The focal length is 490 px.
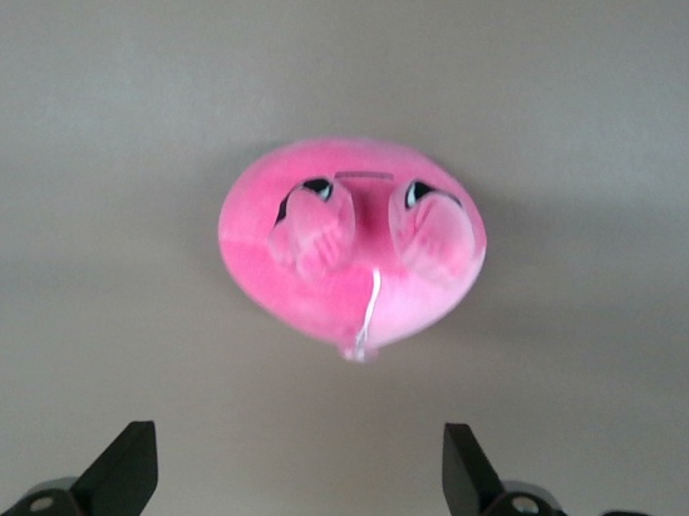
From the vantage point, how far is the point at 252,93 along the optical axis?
1.318 feet

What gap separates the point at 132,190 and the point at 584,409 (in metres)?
0.46

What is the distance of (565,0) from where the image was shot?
0.39 m

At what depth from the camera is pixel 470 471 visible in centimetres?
12.0

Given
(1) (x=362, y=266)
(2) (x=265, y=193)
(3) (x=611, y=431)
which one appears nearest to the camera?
(1) (x=362, y=266)

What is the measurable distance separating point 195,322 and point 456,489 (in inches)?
13.77

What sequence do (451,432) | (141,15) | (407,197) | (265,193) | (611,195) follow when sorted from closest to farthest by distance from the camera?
1. (451,432)
2. (407,197)
3. (265,193)
4. (141,15)
5. (611,195)

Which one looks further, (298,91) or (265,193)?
(298,91)

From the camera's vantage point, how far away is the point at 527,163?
414 mm

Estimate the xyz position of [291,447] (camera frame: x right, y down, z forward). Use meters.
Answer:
(-0.051, 0.185, 0.468)

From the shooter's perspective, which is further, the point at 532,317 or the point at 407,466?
the point at 407,466

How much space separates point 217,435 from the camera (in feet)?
1.52

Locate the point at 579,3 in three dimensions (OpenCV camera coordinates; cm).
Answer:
(18.5, -20.0, 38.9)

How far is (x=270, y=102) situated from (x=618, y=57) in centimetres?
28.3

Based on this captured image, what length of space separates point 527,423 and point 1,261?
1.676 ft

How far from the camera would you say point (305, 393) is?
17.96 inches

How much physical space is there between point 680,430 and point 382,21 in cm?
46.2

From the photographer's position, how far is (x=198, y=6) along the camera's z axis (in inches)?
15.27

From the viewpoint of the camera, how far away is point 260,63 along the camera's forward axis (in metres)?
0.40

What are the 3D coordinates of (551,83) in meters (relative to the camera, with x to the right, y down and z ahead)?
(0.168, -0.142, 0.401)

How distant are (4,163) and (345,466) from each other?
0.42 m

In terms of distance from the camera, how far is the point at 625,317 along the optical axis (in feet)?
1.45

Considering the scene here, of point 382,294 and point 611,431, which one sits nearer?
point 382,294
